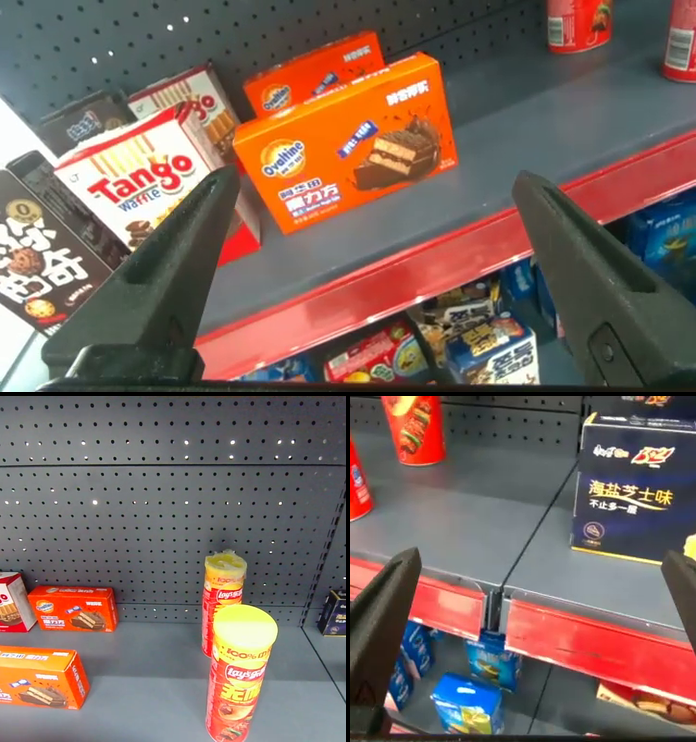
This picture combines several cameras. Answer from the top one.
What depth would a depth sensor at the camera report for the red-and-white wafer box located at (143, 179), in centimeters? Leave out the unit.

27.3

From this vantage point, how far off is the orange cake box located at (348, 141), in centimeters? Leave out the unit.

29.6

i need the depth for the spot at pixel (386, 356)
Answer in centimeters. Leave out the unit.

57.6

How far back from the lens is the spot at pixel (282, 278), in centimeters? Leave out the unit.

28.9

